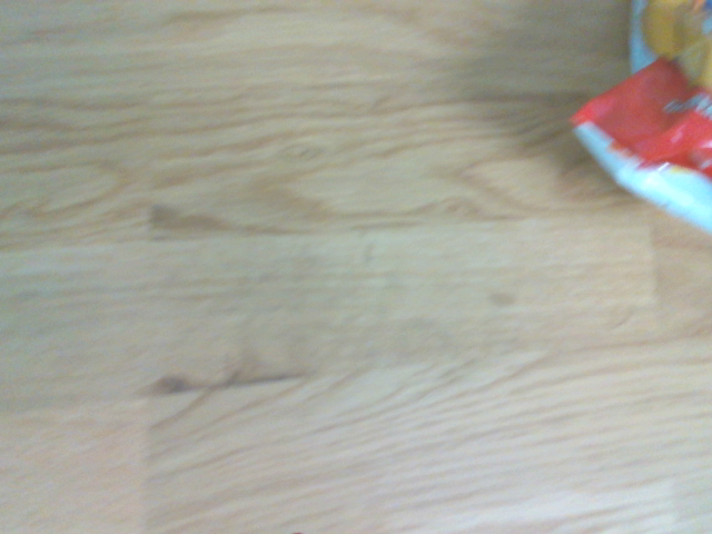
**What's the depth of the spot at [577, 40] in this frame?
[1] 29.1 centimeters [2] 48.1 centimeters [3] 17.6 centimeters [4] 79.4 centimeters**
1

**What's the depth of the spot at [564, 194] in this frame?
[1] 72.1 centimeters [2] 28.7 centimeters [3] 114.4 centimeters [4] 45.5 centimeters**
2

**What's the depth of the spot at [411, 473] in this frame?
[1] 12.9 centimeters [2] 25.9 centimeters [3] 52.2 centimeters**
2

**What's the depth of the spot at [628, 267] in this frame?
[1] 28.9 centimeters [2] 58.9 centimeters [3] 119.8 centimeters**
1

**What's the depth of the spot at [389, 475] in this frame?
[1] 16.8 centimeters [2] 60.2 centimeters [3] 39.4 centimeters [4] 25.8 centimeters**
4

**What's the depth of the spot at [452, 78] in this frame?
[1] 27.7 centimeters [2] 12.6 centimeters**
1

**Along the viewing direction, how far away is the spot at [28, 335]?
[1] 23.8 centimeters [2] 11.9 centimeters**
1

